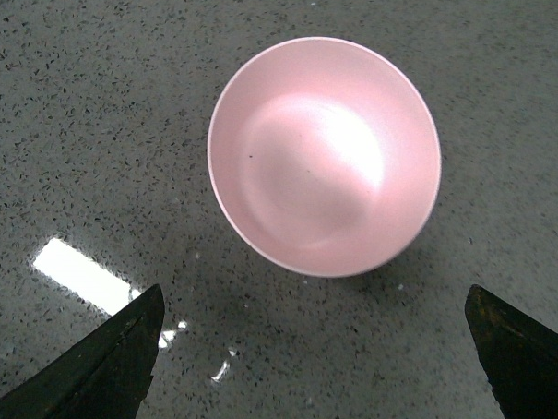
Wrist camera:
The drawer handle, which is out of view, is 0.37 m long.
Input: what is distance of the bowl near x=324, y=156 to the camera
Give it in cm. Return JSON.
Output: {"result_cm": 23.0}
Input: am i right that point x=336, y=91 is further from camera than point x=476, y=329
Return JSON.
Output: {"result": true}
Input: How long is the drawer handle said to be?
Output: 0.37 m
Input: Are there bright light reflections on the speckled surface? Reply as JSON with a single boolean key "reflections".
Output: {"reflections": true}
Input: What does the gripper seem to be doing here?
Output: Reaching for a pink bowl
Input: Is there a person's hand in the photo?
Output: No, there's no hand in view.
Input: Could you work out the distance between point x=69, y=123 and the bowl near x=324, y=156 in cm? Return JSON.
Output: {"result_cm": 14.7}
